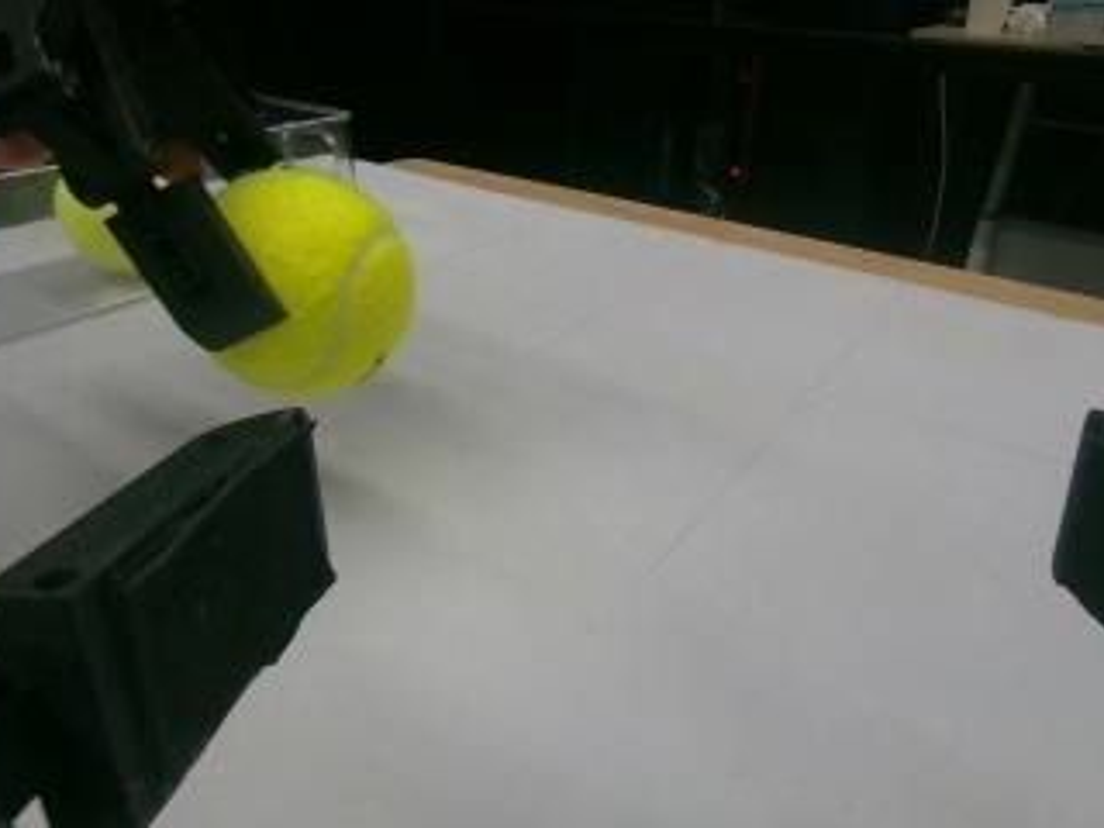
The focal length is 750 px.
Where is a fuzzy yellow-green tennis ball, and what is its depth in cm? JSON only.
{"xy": [319, 236], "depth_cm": 19.8}
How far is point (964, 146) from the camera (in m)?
1.400
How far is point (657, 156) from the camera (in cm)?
144.7
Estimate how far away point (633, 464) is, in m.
0.271
